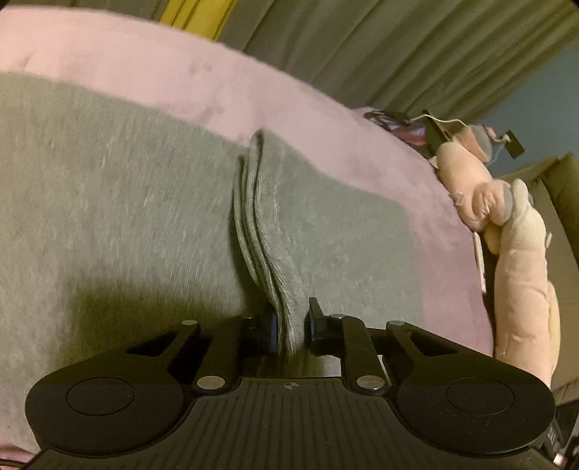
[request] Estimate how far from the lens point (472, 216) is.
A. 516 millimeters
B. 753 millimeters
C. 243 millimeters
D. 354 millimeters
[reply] A
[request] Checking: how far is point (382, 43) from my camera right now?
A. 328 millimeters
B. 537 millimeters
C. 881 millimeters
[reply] C
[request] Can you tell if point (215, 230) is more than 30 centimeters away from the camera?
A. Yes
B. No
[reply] B
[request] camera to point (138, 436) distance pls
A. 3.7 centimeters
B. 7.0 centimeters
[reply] A
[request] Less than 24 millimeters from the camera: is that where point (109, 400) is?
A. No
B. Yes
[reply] A
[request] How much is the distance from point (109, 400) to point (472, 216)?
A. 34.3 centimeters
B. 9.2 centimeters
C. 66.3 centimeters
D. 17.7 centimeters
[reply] C
